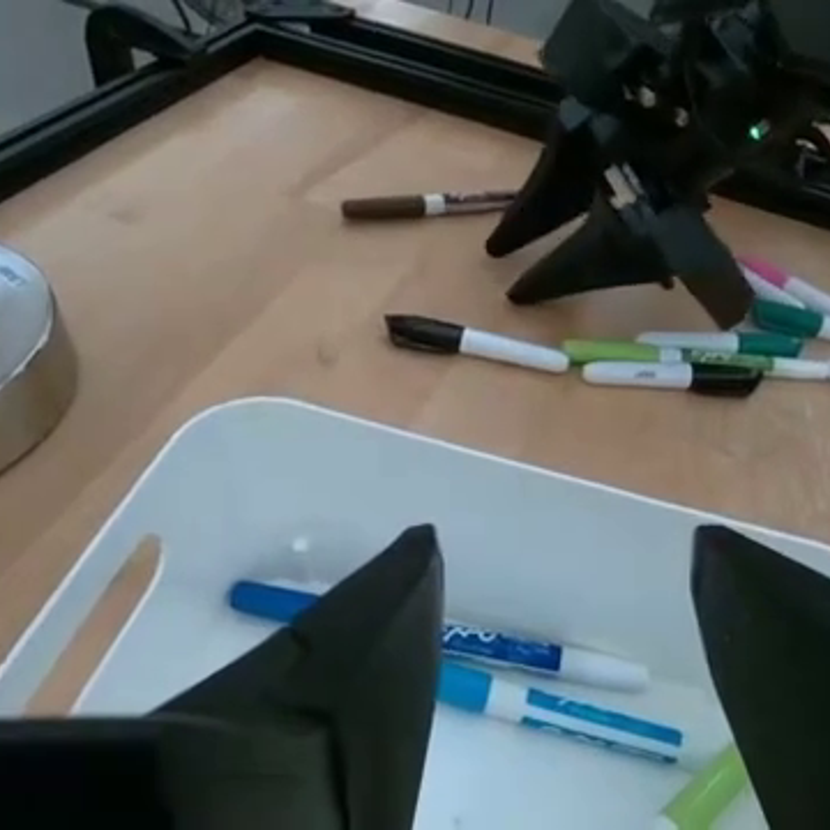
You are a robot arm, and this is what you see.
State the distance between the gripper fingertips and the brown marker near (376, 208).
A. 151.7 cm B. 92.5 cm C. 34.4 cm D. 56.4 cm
C. 34.4 cm
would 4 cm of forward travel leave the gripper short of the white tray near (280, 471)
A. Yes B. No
A. Yes
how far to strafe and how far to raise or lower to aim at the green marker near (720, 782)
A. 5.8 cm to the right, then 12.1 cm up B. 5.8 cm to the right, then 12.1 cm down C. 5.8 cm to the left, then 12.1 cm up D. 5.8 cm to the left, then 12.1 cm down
B. 5.8 cm to the right, then 12.1 cm down
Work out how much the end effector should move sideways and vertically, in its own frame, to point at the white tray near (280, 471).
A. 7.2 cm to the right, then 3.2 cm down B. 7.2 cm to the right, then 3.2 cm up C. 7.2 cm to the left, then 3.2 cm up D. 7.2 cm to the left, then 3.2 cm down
D. 7.2 cm to the left, then 3.2 cm down
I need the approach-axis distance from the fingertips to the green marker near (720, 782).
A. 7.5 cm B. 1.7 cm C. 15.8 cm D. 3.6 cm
A. 7.5 cm
